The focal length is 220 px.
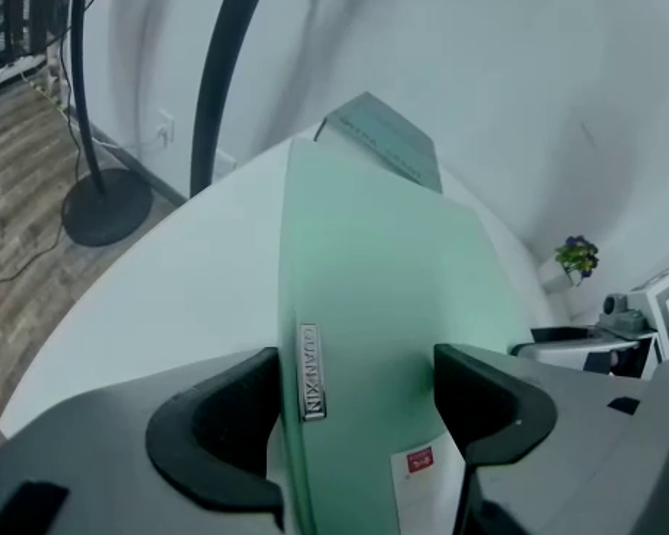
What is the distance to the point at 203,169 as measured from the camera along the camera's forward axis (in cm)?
37.6

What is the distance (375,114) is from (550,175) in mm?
448

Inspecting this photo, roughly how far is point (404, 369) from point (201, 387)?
0.264 feet

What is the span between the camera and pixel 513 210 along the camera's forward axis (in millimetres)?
440

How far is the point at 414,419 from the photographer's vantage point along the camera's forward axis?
0.285 ft

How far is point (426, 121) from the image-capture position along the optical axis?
37.4 centimetres

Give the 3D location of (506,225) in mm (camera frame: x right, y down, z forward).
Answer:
(448, -101, 471)

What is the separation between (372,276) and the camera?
4.14 inches

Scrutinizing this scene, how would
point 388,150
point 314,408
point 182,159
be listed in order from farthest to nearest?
1. point 182,159
2. point 388,150
3. point 314,408

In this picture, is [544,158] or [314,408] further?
[544,158]

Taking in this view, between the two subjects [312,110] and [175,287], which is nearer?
[175,287]

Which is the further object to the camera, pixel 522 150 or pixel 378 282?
pixel 522 150

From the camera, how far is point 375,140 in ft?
0.73

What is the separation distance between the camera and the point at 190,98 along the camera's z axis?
1.537ft

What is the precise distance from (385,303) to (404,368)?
0.102 feet

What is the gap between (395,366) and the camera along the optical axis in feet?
0.31

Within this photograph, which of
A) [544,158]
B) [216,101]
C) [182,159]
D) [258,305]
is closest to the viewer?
[258,305]

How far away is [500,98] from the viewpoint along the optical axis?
0.944 ft

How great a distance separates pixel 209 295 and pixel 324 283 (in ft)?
0.22

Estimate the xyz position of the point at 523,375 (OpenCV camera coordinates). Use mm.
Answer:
(54, 33, 49)

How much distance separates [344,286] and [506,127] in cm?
50.9

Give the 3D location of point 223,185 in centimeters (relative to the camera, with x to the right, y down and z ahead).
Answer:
(-8.4, -5.9, 15.0)

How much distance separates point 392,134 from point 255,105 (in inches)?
15.49
